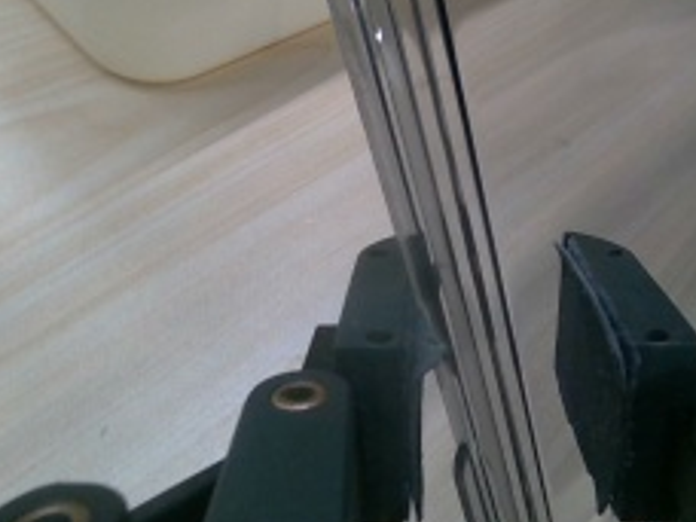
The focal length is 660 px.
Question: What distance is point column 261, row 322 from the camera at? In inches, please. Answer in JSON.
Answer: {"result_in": 7}

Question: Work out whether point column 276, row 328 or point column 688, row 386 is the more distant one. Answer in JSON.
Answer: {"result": "point column 276, row 328"}

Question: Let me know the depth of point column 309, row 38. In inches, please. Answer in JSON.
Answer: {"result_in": 10}

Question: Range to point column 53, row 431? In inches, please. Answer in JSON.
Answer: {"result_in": 6}

